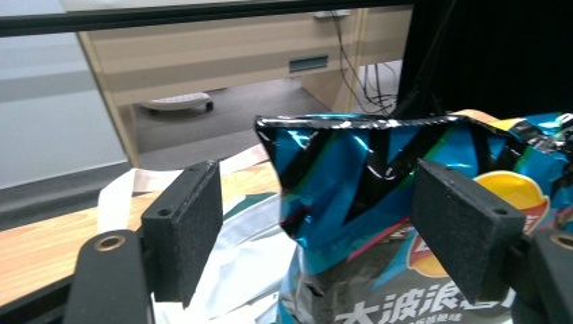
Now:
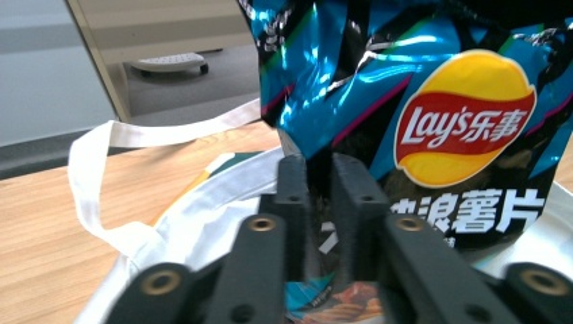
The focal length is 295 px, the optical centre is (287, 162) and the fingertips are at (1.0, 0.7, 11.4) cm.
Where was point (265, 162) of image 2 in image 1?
[274, 205]
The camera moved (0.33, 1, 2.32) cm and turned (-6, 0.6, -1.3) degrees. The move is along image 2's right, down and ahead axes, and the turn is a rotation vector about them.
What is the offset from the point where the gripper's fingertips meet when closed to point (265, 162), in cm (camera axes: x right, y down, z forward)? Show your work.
In image 1: (274, 205)
Lens distortion: small
Corrected for the turn = (274, 205) rotated by (6, -0.6, 1.3) degrees = (270, 173)
Shift in y = 173 − 162 = 11 px
Pixels from centre = 173 − 162 = 11 px
Depth = (focal length × move down − pixels from centre × move ahead) ÷ shift = (295 × 1 − 11 × 2.32) ÷ 11 = (295 − 25.52) ÷ 11 = 269.48 ÷ 11 = 24.5 cm
Right of the camera = (x − centre x) × depth ÷ focal length = (265 − 287) × 24.5 ÷ 295 = -1.8 cm
Down from the camera = (y − centre y) × depth ÷ focal length = (162 − 162) × 24.5 ÷ 295 = 0.0 cm
Offset = (right, down, depth) − fingertips = (-1.8, 0.0, 24.5) − (1.0, 0.7, 11.4) = (-2.8, -0.7, 13.1) cm
Between the fingers? no
